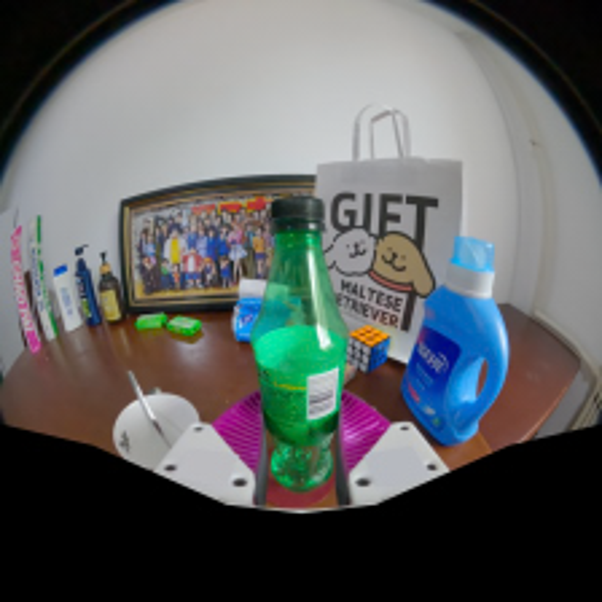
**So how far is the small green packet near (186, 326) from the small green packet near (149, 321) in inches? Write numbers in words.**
Five inches.

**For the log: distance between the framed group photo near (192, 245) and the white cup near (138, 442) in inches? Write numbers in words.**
Twenty-one inches.

